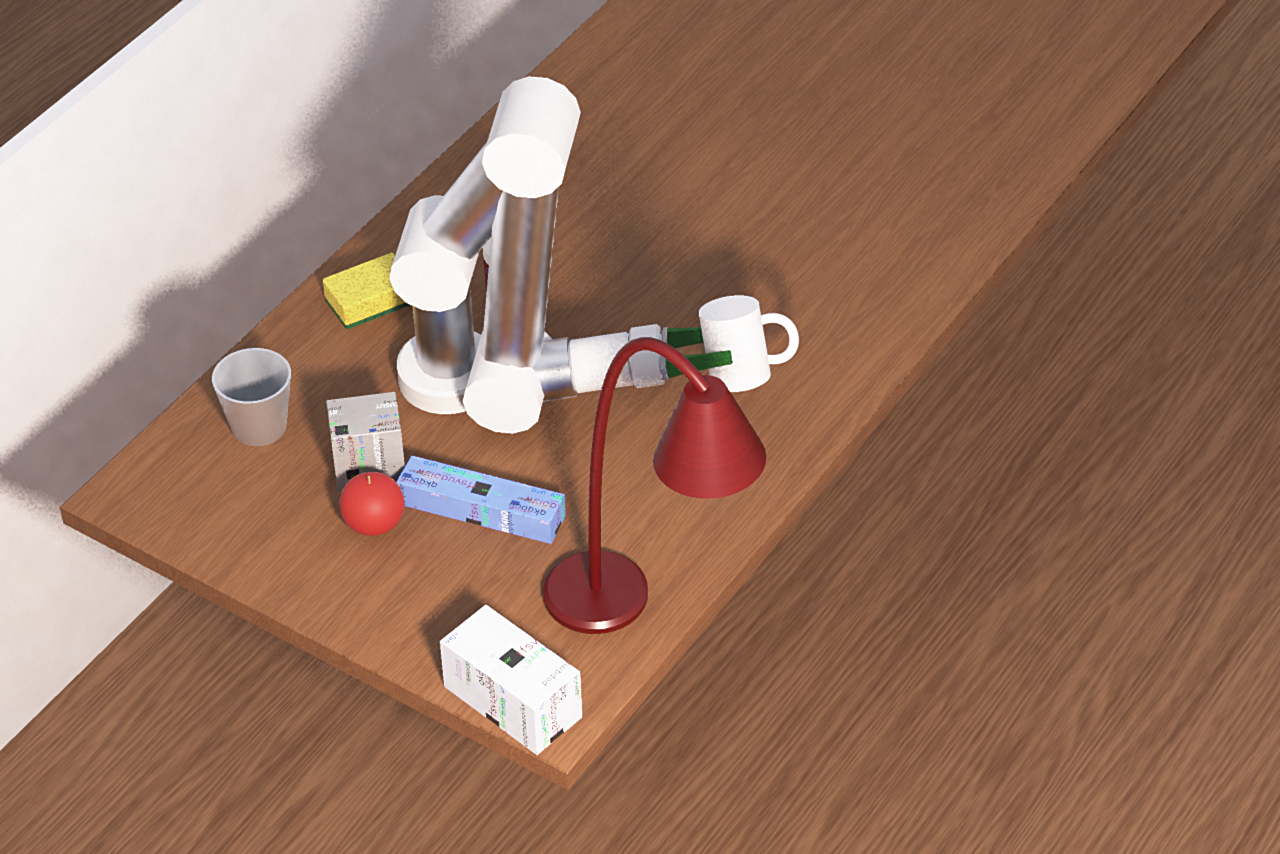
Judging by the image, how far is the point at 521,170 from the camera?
313.1cm

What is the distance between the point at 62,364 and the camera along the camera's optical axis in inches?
142.70

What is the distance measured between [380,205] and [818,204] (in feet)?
2.413

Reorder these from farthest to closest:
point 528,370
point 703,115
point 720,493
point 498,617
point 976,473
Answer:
point 976,473 > point 703,115 > point 528,370 > point 498,617 > point 720,493

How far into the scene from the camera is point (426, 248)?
3242 millimetres

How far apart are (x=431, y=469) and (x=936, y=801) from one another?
86.3 cm

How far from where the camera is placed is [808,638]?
12.963 ft

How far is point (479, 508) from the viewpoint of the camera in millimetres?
3261

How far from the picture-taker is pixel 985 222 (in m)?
3.610

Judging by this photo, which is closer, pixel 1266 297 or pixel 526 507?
pixel 526 507

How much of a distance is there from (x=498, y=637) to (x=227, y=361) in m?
0.508

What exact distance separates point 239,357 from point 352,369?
14.7cm

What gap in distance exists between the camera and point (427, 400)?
338.5 cm

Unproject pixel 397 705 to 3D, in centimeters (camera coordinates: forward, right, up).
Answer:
(388.4, -30.9, -35.5)

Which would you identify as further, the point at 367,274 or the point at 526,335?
the point at 367,274

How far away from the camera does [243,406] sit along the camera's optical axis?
3.309m

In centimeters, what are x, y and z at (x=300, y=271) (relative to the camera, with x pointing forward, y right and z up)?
(400.2, -44.6, 20.4)
